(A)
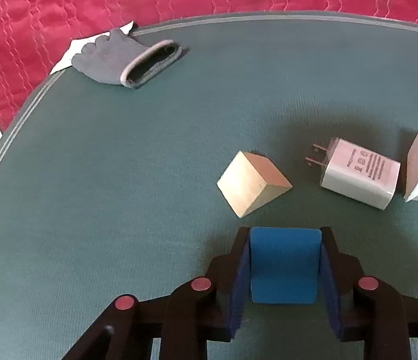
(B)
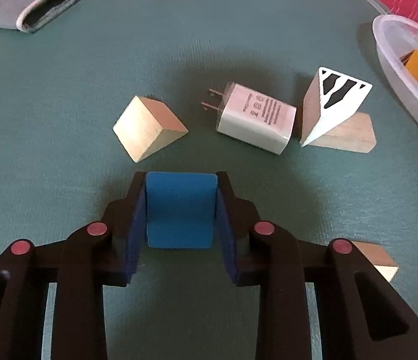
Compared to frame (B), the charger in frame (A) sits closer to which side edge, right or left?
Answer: right
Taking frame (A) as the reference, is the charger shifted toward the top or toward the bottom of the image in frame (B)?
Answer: toward the top
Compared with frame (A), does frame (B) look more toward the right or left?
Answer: right
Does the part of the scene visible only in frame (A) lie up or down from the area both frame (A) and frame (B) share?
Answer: up
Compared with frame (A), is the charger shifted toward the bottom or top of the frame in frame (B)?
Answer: top
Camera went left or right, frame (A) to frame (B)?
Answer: right
